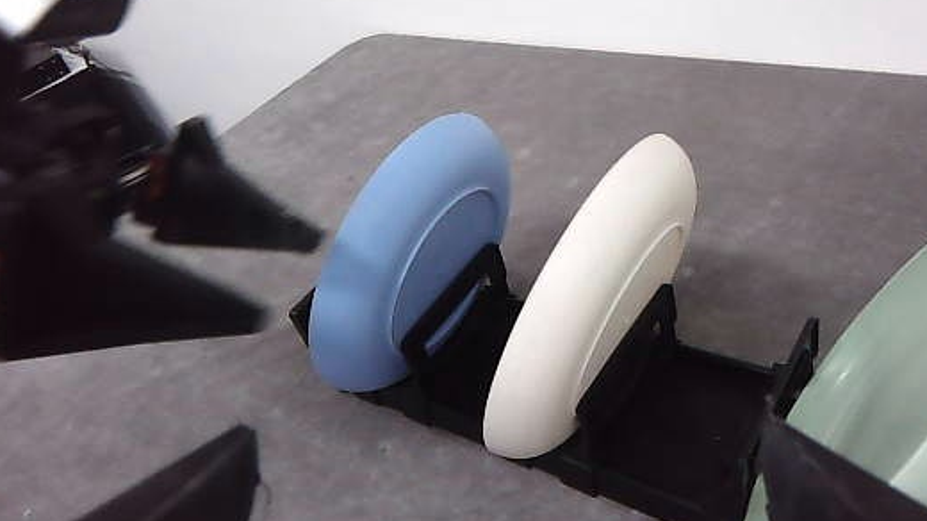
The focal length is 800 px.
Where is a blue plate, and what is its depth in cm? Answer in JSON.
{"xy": [434, 204], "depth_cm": 46.8}
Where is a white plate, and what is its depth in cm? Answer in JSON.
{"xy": [624, 239], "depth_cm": 37.6}
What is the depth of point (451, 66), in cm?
97.3
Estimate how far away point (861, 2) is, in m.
0.699
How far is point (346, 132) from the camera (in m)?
0.918
